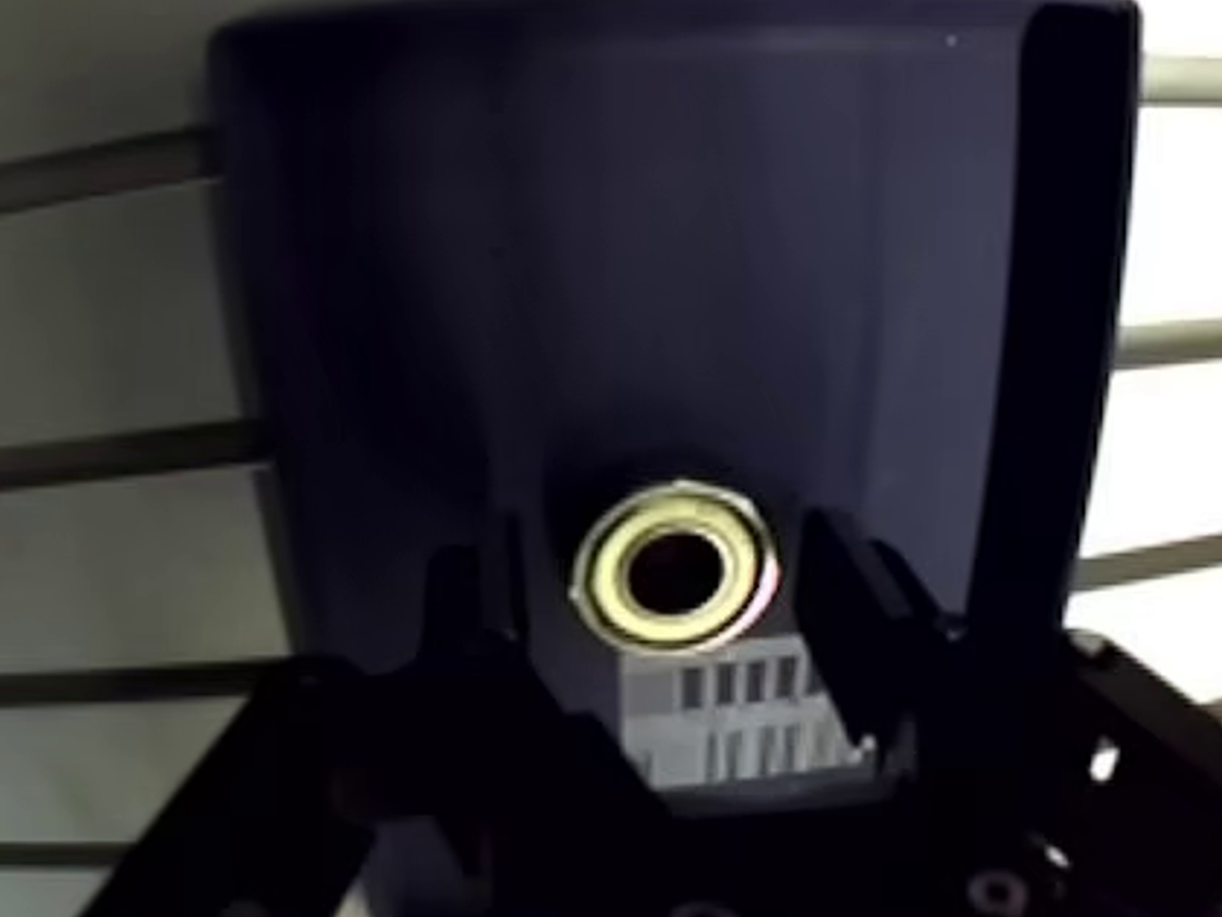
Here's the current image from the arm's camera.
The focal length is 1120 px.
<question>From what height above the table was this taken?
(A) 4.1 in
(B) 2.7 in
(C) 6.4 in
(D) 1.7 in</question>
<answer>(C)</answer>
